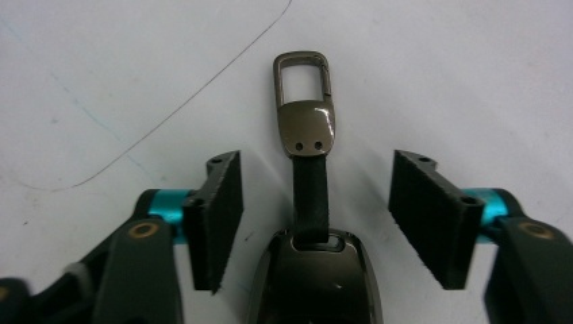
Prompt: What would the coordinates of the key fob be in the camera's reference frame (x right, y up, z backward), in cm?
Response: (0.8, -3.5, -8.2)

Prompt: Hey, could you tell me where the metal clasp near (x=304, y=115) sits relative to the gripper camera? Give me x, y, z in cm, with the axes defined as x right, y up, z backward.
Response: (0.6, 1.6, -10.3)

